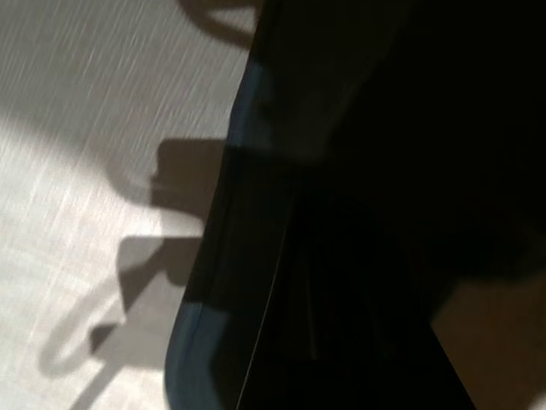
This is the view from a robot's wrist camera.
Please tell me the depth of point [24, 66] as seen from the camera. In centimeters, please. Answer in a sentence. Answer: Point [24, 66] has a depth from the camera of 16.0 cm.
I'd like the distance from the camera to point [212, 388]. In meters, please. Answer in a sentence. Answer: The range from the camera to point [212, 388] is 0.187 m.
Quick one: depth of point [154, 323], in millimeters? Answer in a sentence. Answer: The distance from the camera to point [154, 323] is 183 mm.
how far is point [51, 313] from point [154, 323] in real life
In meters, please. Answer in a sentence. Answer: Measured in 3D, the distance from point [154, 323] to point [51, 313] is 0.040 m.
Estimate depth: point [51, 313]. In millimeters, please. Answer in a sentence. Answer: The estimated depth of point [51, 313] from the camera is 185 mm.
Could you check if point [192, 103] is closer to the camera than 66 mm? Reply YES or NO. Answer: NO
